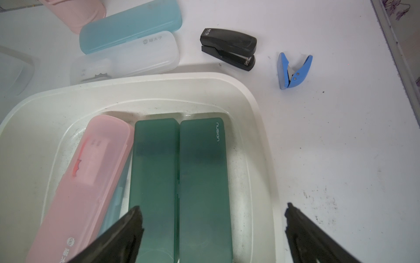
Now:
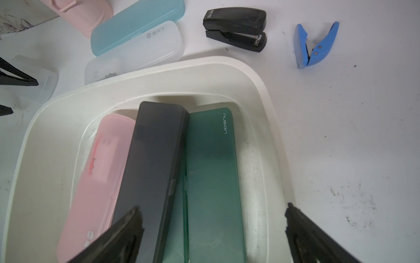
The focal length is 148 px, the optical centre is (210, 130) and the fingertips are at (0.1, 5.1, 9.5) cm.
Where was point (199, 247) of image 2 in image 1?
[188, 248]
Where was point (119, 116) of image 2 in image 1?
[110, 117]
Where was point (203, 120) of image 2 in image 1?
[196, 127]
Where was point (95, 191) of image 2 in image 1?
[78, 194]
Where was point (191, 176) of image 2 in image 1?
[183, 180]
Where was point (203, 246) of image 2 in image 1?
[193, 247]
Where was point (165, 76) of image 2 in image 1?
[165, 84]
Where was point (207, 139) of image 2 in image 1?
[200, 145]
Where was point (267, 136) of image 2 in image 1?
[257, 145]
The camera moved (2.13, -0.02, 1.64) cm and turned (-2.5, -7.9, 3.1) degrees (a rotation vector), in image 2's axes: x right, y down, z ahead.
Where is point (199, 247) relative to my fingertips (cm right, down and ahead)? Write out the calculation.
Same point in image 1: (188, 248)
Lens distortion: small
Without the rotation = (188, 248) rotated by (2.5, 7.9, -3.1) degrees = (215, 237)
Shift in x = 215 - 199 = 16 px
Pixels from centre = 215 - 210 = 5 px
Depth = (focal length × move right - pixels from centre × move ahead) / shift = (148 × 2.13 - 5 × 1.64) / 16 = (315.24 - 8.2) / 16 = 307.04 / 16 = 19.2 cm
Right of the camera ≈ -1.5 cm
Down from the camera ≈ 14.1 cm
From the fingertips = (right, down, depth) - fingertips = (-1.5, 14.1, 19.2) - (0.1, 5.1, 9.5) = (-1.6, 9.0, 9.7) cm
Between the fingers? no
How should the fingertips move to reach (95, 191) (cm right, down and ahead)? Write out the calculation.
Same point in image 1: (78, 194)
Lens distortion: small
Without the rotation = (78, 194) rotated by (2.5, 7.9, -3.1) degrees = (116, 186)
Shift in x = 116 - 95 = 21 px
Pixels from centre = 116 - 210 = -94 px
Depth = (focal length × move right - pixels from centre × move ahead) / shift = (148 × 2.13 - (-94) × 1.64) / 21 = (315.24 - (-154.16)) / 21 = 469.4 / 21 = 22.4 cm
Right of the camera ≈ -17.6 cm
Down from the camera ≈ 8.5 cm
From the fingertips = (right, down, depth) - fingertips = (-17.6, 8.5, 22.4) - (0.1, 5.1, 9.5) = (-17.7, 3.4, 12.9) cm
Between the fingers? no
